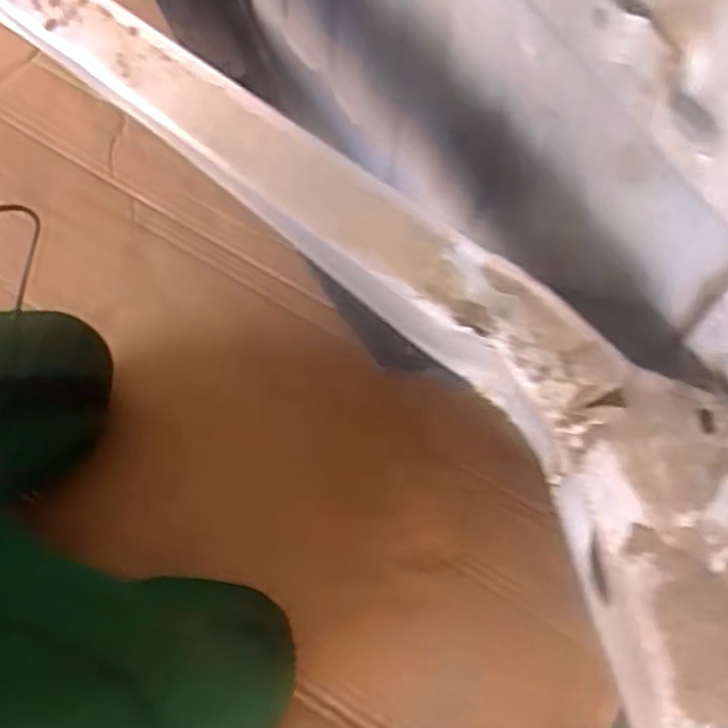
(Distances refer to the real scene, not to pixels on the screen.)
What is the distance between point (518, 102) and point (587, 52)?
106 mm

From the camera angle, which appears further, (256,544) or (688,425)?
(256,544)

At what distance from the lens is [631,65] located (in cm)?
26.5

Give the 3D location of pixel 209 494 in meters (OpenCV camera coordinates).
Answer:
(-0.167, 0.143, 0.804)

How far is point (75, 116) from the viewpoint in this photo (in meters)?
1.051

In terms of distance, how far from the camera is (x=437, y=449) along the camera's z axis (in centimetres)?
78.2

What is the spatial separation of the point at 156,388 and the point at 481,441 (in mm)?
370

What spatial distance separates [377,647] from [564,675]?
181 millimetres

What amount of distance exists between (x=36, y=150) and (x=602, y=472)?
962mm

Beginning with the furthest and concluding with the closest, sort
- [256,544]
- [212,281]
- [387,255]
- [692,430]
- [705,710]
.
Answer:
[212,281]
[256,544]
[387,255]
[692,430]
[705,710]

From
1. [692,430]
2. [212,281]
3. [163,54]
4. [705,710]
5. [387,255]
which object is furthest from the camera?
[212,281]

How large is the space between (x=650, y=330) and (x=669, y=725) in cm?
17.2

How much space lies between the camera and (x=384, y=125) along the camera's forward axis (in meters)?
0.575

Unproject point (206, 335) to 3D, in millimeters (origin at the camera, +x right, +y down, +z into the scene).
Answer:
(-182, -30, 879)

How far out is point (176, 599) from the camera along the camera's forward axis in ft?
1.975

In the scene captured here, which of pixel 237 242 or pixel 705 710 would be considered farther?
pixel 237 242

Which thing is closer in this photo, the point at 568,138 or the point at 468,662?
the point at 568,138

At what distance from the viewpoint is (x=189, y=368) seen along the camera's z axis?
0.861 m

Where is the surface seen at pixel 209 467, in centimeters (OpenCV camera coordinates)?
(-16.9, 11.6, 81.6)

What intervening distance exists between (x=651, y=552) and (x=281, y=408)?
583mm

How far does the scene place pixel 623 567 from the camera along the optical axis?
285 mm

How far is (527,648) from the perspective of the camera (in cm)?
70.8

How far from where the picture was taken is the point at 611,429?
307mm
